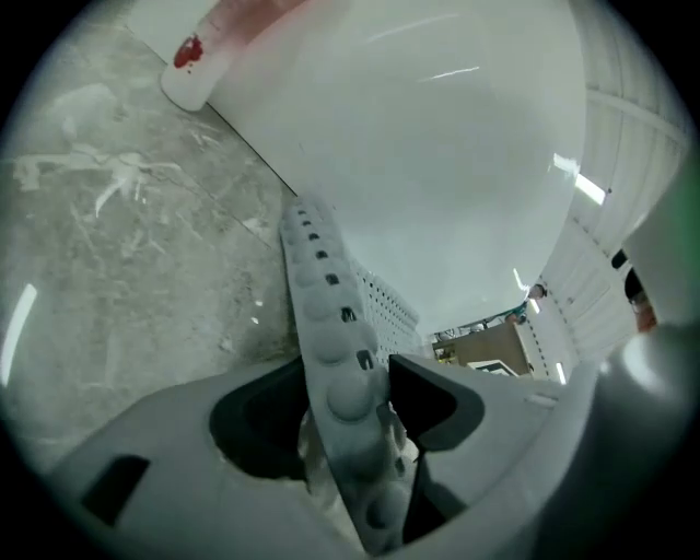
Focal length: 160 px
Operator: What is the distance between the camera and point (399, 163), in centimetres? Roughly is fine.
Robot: About 20 cm
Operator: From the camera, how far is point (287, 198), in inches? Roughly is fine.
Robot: About 8 in
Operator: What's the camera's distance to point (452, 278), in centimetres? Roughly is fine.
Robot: About 42 cm
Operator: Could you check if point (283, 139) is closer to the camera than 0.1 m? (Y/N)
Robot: N
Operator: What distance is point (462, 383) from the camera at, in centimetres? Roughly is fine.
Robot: About 6 cm
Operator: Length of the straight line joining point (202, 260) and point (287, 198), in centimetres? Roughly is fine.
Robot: About 15 cm
